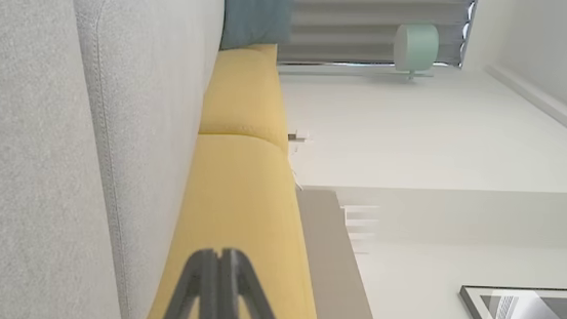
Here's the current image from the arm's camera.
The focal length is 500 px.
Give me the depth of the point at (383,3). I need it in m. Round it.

3.8

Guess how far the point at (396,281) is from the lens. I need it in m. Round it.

2.0

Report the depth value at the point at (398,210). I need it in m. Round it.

2.2

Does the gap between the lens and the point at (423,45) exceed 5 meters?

no

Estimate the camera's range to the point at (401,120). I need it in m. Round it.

2.9

